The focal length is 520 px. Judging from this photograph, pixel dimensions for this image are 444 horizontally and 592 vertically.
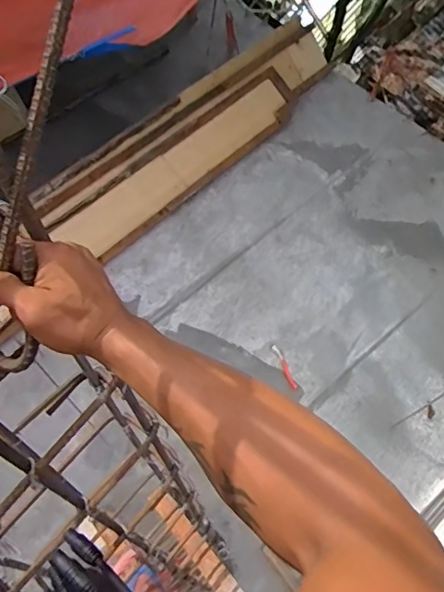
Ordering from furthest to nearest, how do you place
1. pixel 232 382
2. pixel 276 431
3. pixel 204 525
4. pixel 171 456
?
pixel 204 525
pixel 171 456
pixel 232 382
pixel 276 431

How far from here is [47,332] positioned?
1.204ft

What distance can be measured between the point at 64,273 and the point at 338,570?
0.254 metres

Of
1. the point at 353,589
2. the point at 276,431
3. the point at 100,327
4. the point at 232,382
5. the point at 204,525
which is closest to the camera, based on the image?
the point at 353,589

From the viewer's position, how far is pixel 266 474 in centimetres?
29.6

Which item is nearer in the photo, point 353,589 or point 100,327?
point 353,589

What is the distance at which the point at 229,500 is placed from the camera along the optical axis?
31.9cm

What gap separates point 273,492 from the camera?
11.47 inches

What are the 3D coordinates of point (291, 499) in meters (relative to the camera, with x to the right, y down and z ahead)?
(0.038, 0.110, 0.284)

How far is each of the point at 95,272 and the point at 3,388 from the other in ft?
5.012

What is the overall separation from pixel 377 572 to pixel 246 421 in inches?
4.46

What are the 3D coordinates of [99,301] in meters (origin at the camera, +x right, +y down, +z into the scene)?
(-0.089, 0.004, 0.382)

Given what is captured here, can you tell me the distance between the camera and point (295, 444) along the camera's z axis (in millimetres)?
294

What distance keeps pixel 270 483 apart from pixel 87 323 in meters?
0.169

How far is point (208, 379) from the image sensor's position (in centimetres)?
34.0

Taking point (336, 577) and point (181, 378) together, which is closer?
point (336, 577)

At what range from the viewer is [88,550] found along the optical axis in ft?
1.156

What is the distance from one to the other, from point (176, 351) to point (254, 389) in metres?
0.065

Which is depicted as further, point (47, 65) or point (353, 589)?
point (47, 65)

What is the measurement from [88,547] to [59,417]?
1850mm

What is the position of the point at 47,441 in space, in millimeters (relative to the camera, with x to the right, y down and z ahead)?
(-685, 571, 2105)

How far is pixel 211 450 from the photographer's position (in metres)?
0.319

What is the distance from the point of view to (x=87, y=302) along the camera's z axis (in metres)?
0.375
